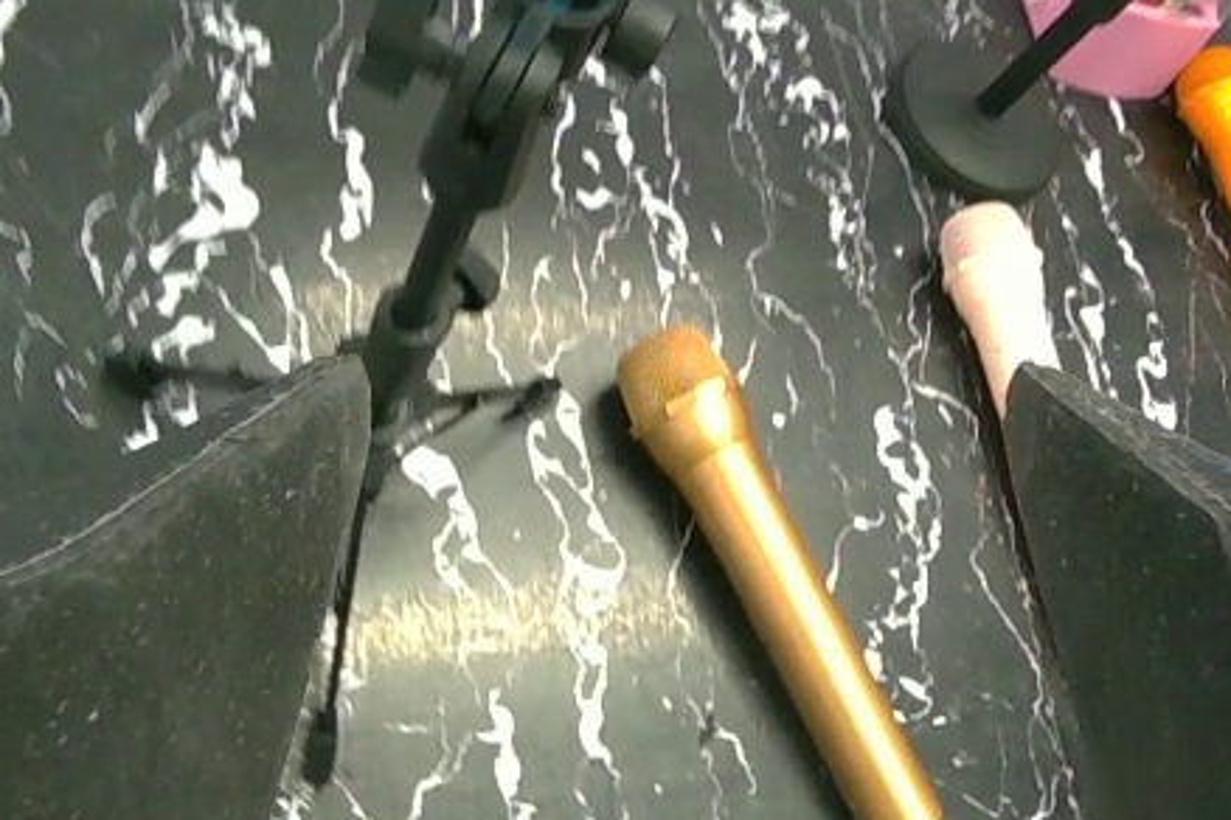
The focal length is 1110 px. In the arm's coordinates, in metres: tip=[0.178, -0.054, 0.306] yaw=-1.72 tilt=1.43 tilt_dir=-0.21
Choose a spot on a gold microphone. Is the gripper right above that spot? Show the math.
Gold microphone: at (684, 400)
Going straight down, the gripper lands at: (367, 708)
Error right in the picture ~ 0.097 m
Error up in the picture ~ 0.114 m
Picture right, in the arm's axes = (cos(yaw), sin(yaw)) = (cos(-1.72), sin(-1.72)) = (-0.149, -0.989)
Picture up, in the arm's axes = (-sin(yaw), cos(yaw)) = (0.989, -0.149)
Move = error right * picture right + error up * picture up = 0.097 * (-0.149, -0.989) + 0.114 * (0.989, -0.149) = (0.098, -0.113) m
New position = tip + move = (0.178, -0.054) + (0.098, -0.113) = (0.276, -0.167) m
Length of the move = sqrt(0.098**2 + (-0.113)**2) = 0.150 m
Lined up (within 0.02 m)? 0.150 >= 0.02, so no
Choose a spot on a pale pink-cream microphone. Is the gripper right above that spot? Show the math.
Pale pink-cream microphone: at (990, 256)
Going straight down, the gripper lands at: (367, 708)
Error right in the picture ~ 0.257 m
Error up in the picture ~ 0.216 m
Picture right, in the arm's axes = (cos(yaw), sin(yaw)) = (cos(-1.72), sin(-1.72)) = (-0.149, -0.989)
Picture up, in the arm's axes = (-sin(yaw), cos(yaw)) = (0.989, -0.149)
Move = error right * picture right + error up * picture up = 0.257 * (-0.149, -0.989) + 0.216 * (0.989, -0.149) = (0.175, -0.286) m
New position = tip + move = (0.178, -0.054) + (0.175, -0.286) = (0.353, -0.340) m
Length of the move = sqrt(0.175**2 + (-0.286)**2) = 0.335 m
Lined up (within 0.02 m)? 0.335 >= 0.02, so no
